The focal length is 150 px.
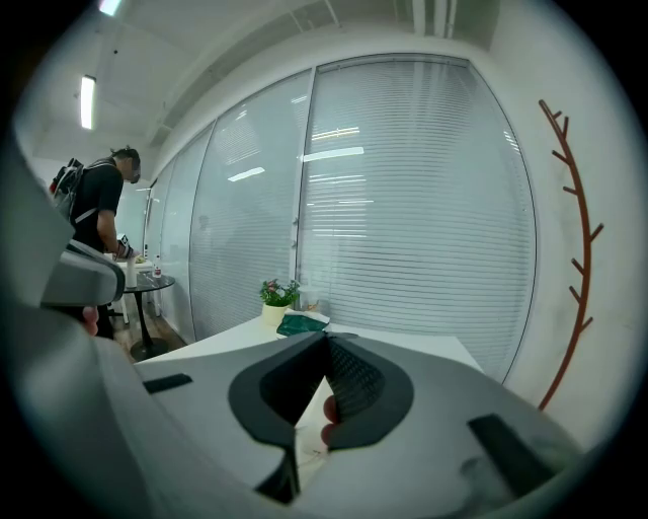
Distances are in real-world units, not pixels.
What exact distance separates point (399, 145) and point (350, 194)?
1.017ft

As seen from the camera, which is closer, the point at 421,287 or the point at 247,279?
the point at 421,287

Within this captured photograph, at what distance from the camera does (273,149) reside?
741 millimetres

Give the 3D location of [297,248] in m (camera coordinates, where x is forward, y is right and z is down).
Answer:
(0.675, -0.121, -0.033)

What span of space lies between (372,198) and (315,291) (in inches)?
16.87

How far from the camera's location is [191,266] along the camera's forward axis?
1.060 m

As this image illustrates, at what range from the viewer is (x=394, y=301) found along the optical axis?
1.794ft

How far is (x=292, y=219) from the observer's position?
67.6cm

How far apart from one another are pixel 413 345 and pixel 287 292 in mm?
495

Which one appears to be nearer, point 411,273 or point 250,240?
point 411,273

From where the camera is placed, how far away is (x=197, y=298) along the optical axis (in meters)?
1.033

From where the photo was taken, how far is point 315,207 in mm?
665

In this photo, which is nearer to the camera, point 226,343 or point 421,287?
point 226,343

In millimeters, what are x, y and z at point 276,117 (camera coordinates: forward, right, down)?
(745, -300, -883)

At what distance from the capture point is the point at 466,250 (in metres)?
0.450

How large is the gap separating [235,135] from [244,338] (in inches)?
53.11

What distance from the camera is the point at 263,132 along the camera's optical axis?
77.9 centimetres
